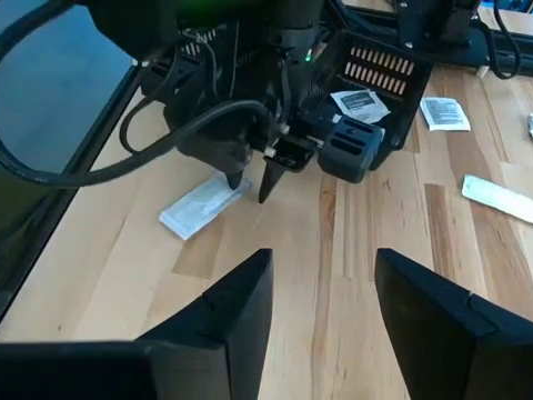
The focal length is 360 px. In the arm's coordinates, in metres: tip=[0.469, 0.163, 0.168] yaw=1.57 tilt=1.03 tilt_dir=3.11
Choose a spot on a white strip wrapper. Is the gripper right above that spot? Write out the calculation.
White strip wrapper: at (484, 192)
Spot straight below the gripper: (297, 384)
Offset right in the image ≈ 0.189 m
Offset up in the image ≈ 0.177 m
Image right, in the arm's axes = (cos(yaw), sin(yaw)) = (cos(1.57), sin(1.57)) = (0.001, 1.000)
Image up, in the arm's axes = (-sin(yaw), cos(yaw)) = (-1.000, 0.001)
Move = offset right · image right + offset up · image up = 0.189 · (0.001, 1.000) + 0.177 · (-1.000, 0.001) = (-0.177, 0.189) m
Target = tip + move = (0.469, 0.163) + (-0.177, 0.189) = (0.292, 0.352) m
Length of the move = √((-0.177)² + 0.189²) = 0.259 m
Lined up (within 0.02 m)? 0.259 ≥ 0.02, so no
